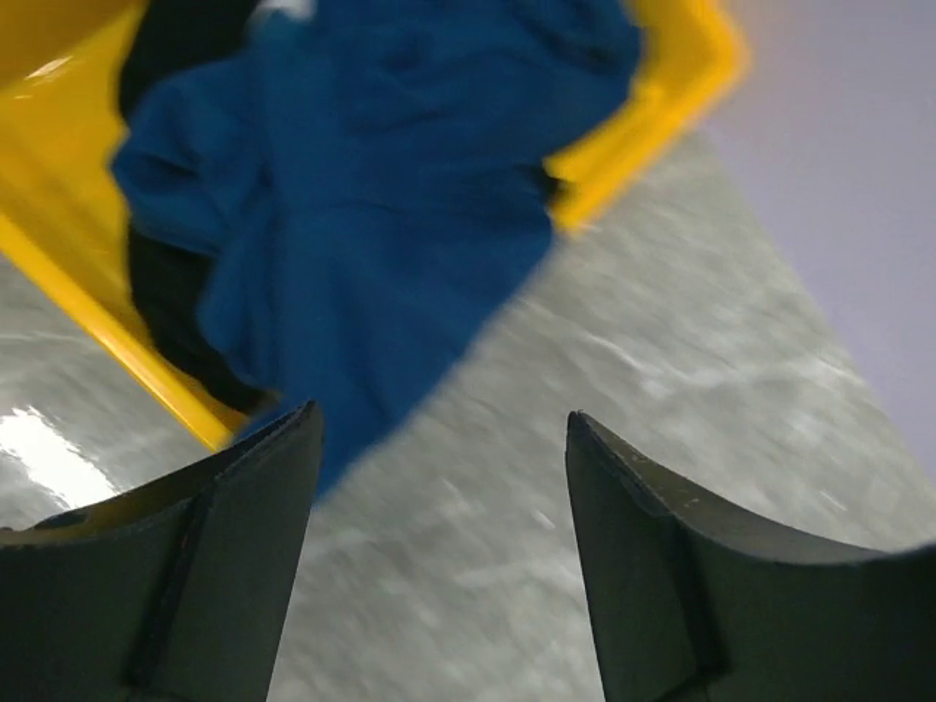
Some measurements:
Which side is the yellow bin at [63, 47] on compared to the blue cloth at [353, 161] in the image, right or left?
left
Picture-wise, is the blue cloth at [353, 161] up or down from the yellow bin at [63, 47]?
down
